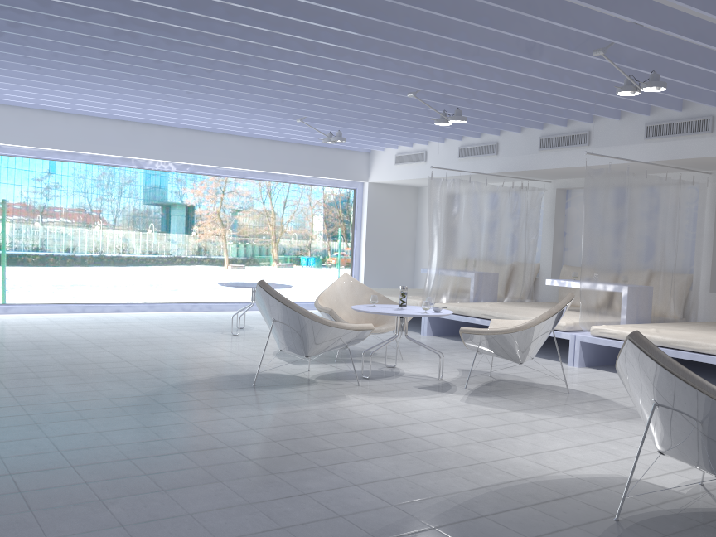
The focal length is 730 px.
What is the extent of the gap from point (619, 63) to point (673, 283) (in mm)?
3048

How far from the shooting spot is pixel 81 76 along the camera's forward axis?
7.00 meters

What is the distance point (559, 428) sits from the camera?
4.36m

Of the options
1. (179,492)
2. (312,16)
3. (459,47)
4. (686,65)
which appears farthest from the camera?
(686,65)

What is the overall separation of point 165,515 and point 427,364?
4026 mm

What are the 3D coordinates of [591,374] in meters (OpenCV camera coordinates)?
(2.04, 0.93, 6.41)

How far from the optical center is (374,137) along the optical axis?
9735mm

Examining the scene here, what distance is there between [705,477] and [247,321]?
645cm

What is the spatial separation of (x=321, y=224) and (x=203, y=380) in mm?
7927

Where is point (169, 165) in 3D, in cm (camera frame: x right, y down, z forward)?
(-251, -137, 983)

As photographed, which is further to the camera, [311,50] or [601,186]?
[601,186]

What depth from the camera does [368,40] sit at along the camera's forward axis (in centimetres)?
543

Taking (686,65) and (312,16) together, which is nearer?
(312,16)

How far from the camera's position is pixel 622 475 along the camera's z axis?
11.5 feet

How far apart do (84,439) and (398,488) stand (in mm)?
1637

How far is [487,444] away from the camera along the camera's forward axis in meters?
3.94

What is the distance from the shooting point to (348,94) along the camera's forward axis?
7005mm

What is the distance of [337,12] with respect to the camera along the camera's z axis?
4.87m

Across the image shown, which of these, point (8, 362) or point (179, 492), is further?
point (8, 362)

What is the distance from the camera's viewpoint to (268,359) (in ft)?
21.1

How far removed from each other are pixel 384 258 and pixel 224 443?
320 inches

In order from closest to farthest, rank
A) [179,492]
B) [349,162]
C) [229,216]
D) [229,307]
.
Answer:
[179,492] → [229,307] → [349,162] → [229,216]

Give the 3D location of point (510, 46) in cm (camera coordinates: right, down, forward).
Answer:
(109, -159, 527)
